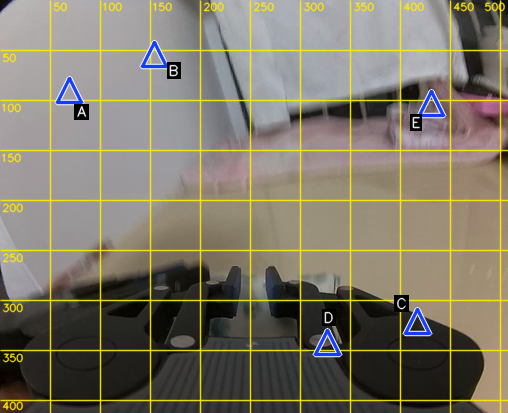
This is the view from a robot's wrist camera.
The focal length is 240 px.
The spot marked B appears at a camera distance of 54.1 cm.
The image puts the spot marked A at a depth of 32.8 cm.
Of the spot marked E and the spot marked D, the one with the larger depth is the spot marked E.
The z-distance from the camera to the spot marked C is 5.6 cm.
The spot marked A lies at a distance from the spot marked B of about 31.9 cm.
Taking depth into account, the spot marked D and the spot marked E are 75.2 cm apart.
